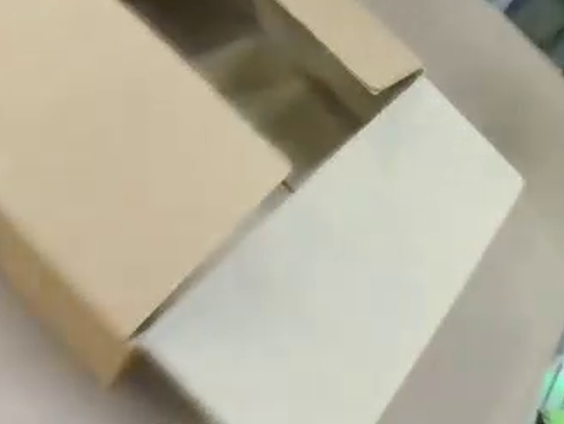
- how far behind the point at 563,421, depth-wise, is the point at 297,273?
1) 60.2 cm 2) 38.9 cm 3) 25.2 cm
- 3
- What's the distance from my viewpoint to the point at 518,137?
1) 43.5 cm 2) 71.2 cm 3) 190.9 cm 4) 116.6 cm
- 2
- depth check: the point at 561,106 vs the point at 328,285, which is farther
1) the point at 561,106 2) the point at 328,285
- 1
- The point at 269,87 and the point at 112,345: which is further from the camera?
1) the point at 269,87 2) the point at 112,345
- 1
